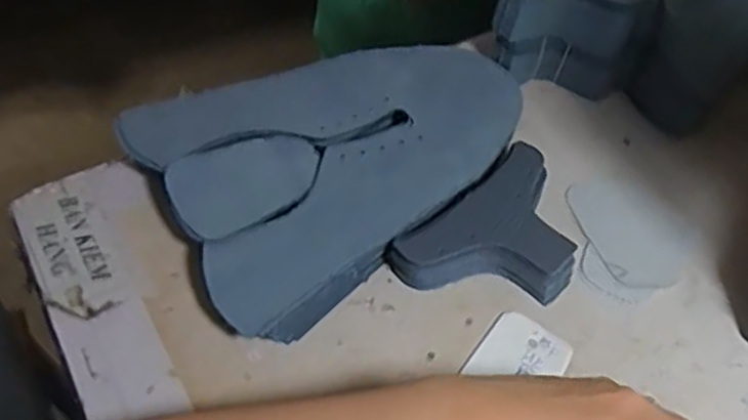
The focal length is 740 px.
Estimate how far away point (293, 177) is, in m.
0.525
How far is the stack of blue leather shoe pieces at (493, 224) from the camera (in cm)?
50.6
